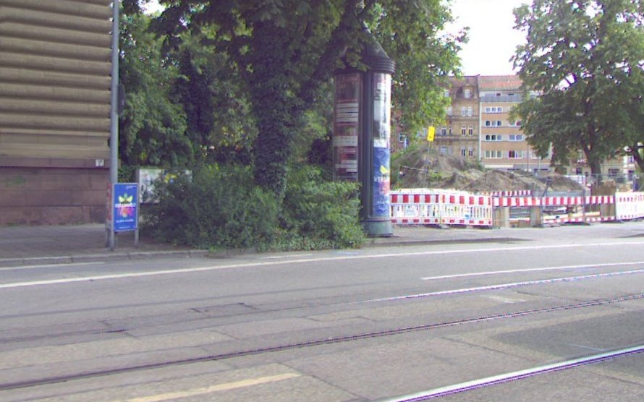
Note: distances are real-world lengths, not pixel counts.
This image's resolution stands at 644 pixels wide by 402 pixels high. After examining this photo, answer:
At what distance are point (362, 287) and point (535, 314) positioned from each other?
2.36 metres

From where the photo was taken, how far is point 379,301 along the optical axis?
334 inches

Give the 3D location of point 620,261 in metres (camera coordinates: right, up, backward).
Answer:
(5.04, -0.98, -13.08)

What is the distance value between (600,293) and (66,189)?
13.6 meters

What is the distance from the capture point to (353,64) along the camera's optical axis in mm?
17923

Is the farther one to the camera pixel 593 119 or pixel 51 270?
pixel 593 119

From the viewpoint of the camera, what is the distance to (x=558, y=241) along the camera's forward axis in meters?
17.4

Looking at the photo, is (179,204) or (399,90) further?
(399,90)

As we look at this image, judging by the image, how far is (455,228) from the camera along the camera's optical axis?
20.4 m

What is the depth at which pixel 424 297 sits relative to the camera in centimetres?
876

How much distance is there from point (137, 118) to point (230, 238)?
9.70 meters

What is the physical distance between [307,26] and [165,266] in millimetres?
8139

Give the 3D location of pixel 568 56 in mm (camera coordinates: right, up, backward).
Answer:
(20589, 11853, -63514)

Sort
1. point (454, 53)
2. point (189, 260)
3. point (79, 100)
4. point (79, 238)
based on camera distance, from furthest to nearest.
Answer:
point (454, 53)
point (79, 100)
point (79, 238)
point (189, 260)

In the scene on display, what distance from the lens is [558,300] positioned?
29.1 ft

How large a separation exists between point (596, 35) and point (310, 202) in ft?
179

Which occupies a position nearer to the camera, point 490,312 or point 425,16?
point 490,312

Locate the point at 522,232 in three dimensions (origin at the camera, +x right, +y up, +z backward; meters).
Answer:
(5.28, -0.79, -20.06)

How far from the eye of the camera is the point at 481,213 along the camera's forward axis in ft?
78.8

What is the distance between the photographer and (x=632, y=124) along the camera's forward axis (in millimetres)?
66096

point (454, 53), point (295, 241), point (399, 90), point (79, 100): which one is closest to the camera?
point (295, 241)

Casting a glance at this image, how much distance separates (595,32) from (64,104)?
55.5m

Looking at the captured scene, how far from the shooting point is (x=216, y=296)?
8392mm
